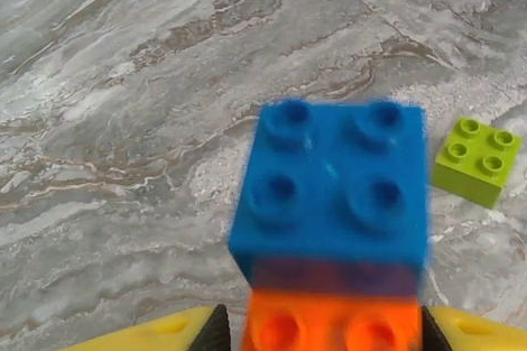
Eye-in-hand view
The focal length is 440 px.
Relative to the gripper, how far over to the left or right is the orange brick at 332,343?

Estimate: 2 millimeters right.

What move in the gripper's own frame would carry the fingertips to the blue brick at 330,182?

That's 1 millimeter right, 37 millimeters up and 3 millimeters back.

